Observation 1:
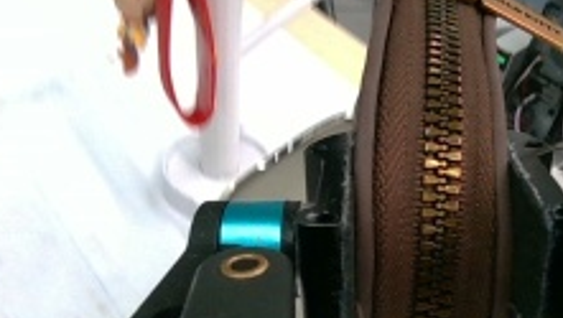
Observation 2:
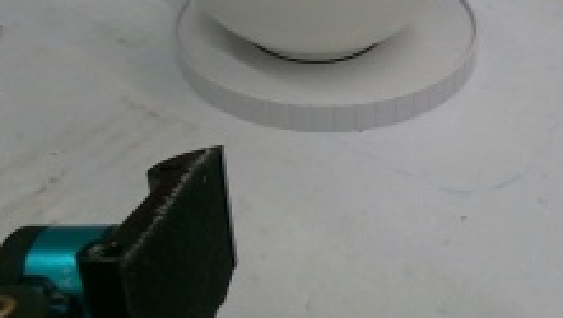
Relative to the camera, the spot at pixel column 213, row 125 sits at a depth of 27.5 centimeters.
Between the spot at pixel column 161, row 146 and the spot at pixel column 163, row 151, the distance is 0.4 centimeters.
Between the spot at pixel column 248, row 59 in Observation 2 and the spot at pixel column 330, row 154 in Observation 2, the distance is 7.1 centimeters.
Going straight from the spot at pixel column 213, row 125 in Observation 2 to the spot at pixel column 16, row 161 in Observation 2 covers 8.5 centimeters.
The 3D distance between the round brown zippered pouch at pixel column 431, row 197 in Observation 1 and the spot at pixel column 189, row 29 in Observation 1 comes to 37.4 centimeters.
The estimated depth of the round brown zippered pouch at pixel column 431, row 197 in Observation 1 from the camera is 9.1 centimeters.
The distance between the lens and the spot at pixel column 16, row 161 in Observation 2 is 26.6 centimeters.
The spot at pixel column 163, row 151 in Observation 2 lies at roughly 26.3 centimeters from the camera.
